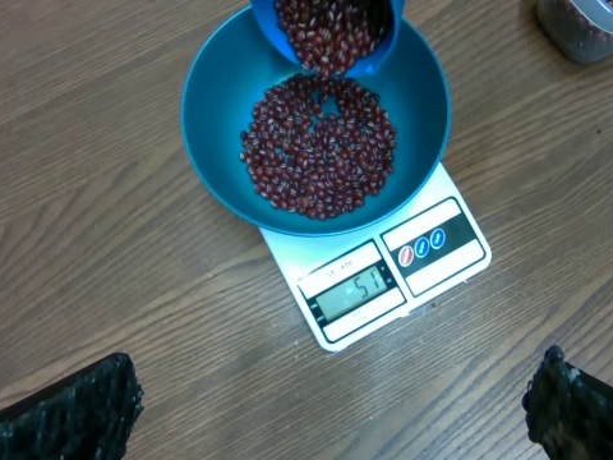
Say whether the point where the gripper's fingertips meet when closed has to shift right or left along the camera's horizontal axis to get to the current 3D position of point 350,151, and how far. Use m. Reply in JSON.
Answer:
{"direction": "right", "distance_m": 0.027}

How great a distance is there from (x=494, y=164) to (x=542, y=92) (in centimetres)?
8.4

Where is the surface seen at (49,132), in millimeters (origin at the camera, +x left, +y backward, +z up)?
(226, -384, 86)

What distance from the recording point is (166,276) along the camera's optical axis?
34.7 cm

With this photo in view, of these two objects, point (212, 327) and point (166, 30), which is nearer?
point (212, 327)

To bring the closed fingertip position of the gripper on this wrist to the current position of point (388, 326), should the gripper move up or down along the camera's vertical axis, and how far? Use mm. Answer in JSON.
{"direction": "down", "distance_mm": 42}

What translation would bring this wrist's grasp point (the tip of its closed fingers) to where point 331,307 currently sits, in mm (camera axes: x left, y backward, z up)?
(-12, -218, -24)

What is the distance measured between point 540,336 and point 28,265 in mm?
418

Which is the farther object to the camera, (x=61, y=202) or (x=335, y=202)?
(x=61, y=202)

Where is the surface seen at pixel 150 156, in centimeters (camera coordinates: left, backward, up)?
(13.4, -37.1, 6.3)

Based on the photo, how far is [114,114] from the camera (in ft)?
1.256

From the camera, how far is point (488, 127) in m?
0.352

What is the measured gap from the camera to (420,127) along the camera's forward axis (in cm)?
28.8

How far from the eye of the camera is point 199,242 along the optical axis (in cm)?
35.0

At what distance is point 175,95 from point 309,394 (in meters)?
0.282

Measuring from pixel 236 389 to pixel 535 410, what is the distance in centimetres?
26.5

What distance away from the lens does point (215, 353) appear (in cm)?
33.0

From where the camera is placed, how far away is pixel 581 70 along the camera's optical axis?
357 millimetres

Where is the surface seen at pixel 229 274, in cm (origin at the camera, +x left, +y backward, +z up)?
(6.2, -34.3, -3.6)

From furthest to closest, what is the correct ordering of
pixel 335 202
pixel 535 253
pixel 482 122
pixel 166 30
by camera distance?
1. pixel 166 30
2. pixel 482 122
3. pixel 535 253
4. pixel 335 202

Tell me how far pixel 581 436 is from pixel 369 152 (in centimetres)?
25.5

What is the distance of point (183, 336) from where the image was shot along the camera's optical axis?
335 mm

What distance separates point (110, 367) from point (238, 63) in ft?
0.843

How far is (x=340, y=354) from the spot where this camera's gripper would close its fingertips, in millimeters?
236

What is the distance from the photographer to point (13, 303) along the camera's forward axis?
352 millimetres

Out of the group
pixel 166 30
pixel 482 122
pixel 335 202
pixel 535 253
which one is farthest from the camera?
pixel 166 30
